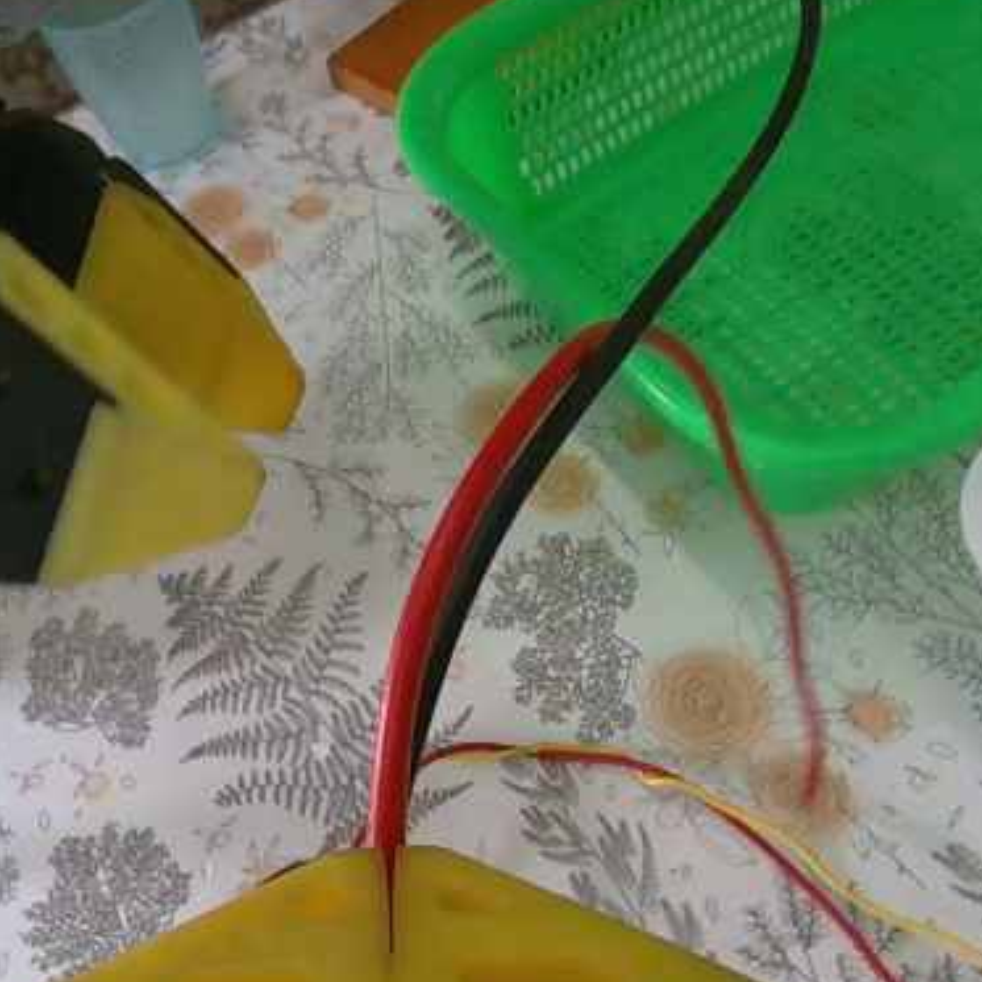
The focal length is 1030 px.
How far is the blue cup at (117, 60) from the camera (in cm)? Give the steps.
Actual span ~ 7.0 cm
Endpoints: (68, 76), (198, 34)
Span in the image = sqrt((198 - 68)**2 + (76 - 34)**2) = 137 px
Distance from the camera = focal length * actual span / span in the image = 1030 * 7.0 / 137 = 52.6 cm
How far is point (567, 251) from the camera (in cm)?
47.9
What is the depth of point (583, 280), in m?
0.344
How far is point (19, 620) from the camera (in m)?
0.439
